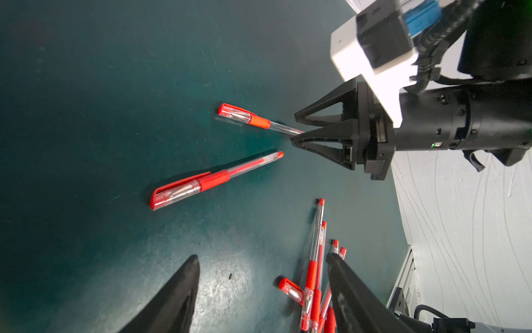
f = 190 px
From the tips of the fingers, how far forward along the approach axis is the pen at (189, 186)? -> About 0.062 m, forward only.
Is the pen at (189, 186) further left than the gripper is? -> yep
